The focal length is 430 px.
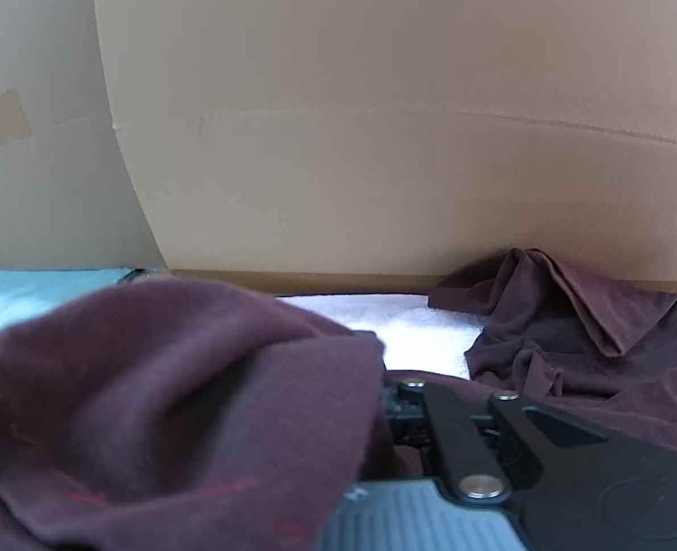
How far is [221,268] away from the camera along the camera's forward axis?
32.9cm

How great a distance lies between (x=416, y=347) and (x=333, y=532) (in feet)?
0.812

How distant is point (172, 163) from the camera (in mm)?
271

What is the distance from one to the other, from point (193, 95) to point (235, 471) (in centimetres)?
23.9

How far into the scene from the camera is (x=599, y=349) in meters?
0.240

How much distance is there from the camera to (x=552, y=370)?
236mm

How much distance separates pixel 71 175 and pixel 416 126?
12.55 inches

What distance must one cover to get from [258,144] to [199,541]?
24.1 centimetres

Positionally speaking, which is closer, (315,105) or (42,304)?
(315,105)

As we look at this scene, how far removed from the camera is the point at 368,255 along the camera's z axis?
0.309 meters

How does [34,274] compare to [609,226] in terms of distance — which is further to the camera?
[34,274]

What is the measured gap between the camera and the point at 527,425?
0.077 m

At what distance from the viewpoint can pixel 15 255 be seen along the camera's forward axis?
0.411 metres

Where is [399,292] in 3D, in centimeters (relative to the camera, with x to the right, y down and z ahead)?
(4.9, 1.4, 33.4)

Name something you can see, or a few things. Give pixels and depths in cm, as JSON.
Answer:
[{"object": "white fleecy cover", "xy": [403, 330], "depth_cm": 30.7}, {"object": "brown cardboard box", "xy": [403, 109], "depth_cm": 23.0}]

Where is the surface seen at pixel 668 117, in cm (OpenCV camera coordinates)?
(21.6, -10.2, 20.0)

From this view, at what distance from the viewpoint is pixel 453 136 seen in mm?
238

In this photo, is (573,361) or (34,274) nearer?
(573,361)
